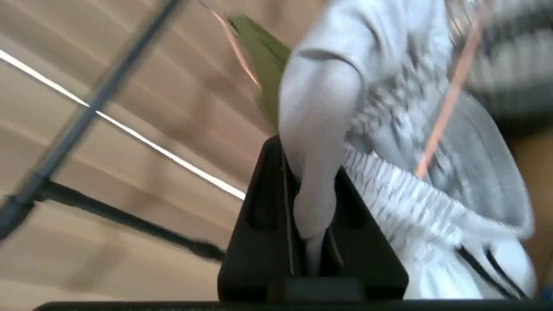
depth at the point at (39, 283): 589mm.
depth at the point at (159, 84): 617mm.
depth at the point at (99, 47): 536mm.
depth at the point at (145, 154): 637mm.
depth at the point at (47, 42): 487mm.
